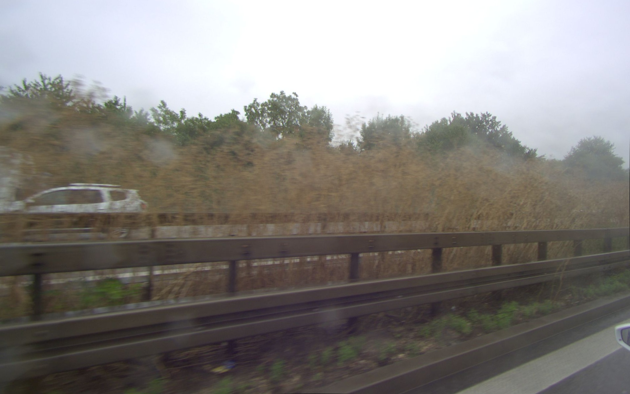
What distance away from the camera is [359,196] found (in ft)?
12.1

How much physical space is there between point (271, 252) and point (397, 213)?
84.2 inches

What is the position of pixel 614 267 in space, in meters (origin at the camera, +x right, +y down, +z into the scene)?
(6.04, 1.33, 6.57)

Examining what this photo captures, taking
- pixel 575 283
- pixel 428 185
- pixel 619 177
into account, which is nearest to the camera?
pixel 428 185

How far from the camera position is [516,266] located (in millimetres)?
4414

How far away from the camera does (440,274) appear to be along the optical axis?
3701mm

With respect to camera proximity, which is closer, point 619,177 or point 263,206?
point 263,206

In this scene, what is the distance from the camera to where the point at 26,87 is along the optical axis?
2.38m

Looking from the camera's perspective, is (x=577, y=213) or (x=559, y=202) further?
(x=577, y=213)

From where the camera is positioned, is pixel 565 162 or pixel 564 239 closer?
pixel 564 239

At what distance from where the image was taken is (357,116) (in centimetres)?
418

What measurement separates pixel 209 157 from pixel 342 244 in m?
1.88

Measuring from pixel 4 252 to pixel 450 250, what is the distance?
17.6 feet

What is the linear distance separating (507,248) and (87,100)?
6.20 m

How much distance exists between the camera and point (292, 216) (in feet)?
11.1

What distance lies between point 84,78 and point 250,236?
181cm

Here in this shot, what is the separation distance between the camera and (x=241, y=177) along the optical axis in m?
3.44

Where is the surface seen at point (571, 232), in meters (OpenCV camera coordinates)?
(4.66, 0.58, 5.93)

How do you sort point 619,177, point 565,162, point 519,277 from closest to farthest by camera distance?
point 519,277
point 565,162
point 619,177

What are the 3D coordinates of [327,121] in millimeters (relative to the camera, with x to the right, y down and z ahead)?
(127, -926, 4025)

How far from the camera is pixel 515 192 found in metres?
5.05

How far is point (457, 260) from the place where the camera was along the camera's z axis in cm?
494

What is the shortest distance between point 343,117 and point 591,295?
180 inches
